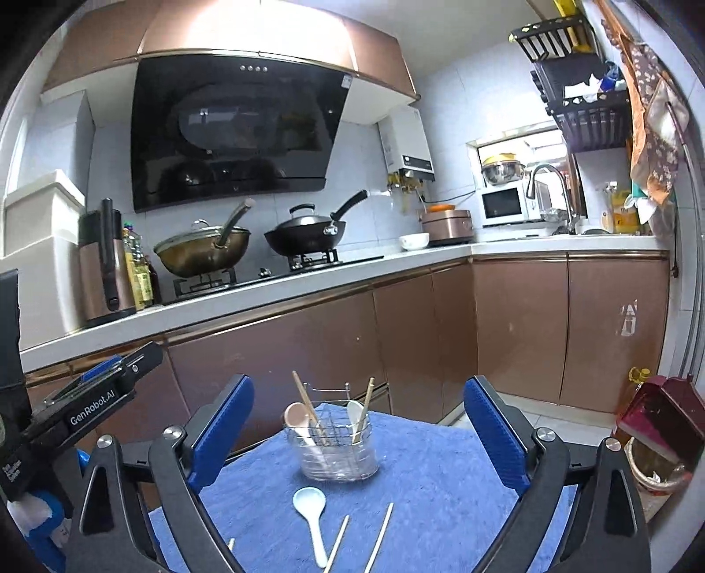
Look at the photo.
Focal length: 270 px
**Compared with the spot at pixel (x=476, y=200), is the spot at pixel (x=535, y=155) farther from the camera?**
No

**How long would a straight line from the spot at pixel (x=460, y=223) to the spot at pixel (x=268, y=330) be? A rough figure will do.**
Roughly 130 centimeters

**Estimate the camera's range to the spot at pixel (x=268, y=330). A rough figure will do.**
Roughly 60 centimeters

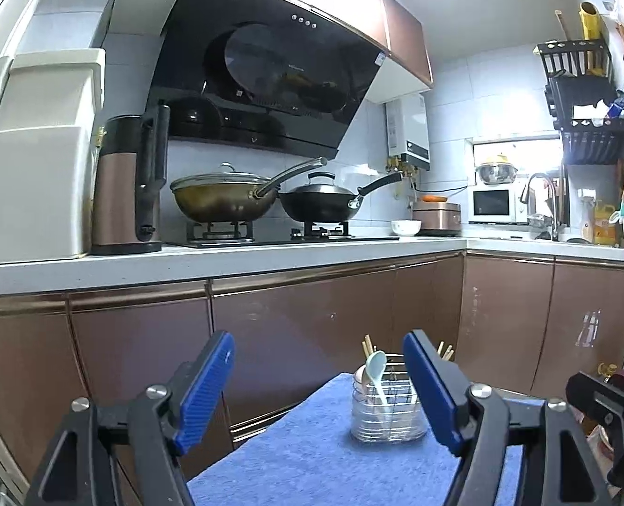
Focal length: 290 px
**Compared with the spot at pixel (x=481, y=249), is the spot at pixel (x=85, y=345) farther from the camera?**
No

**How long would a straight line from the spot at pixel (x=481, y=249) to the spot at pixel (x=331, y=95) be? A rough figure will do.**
Roughly 94 centimeters

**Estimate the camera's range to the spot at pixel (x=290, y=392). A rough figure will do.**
Roughly 61 centimeters

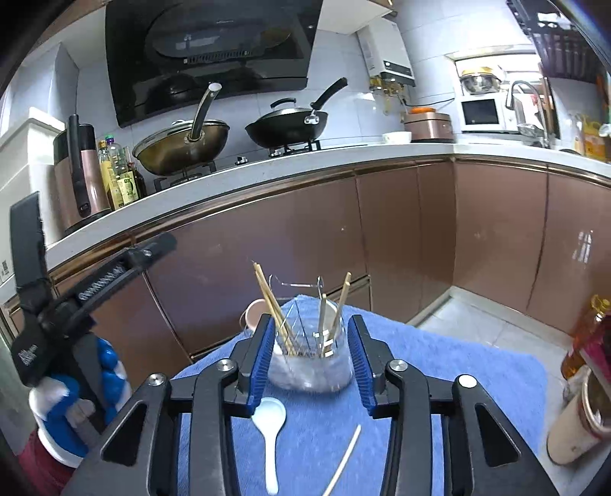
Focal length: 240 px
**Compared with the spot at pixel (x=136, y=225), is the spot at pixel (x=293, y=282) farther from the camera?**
Yes

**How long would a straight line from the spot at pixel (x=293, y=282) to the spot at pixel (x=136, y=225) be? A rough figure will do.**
Roughly 40 centimeters

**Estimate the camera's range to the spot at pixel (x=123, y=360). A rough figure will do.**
Roughly 41 centimeters

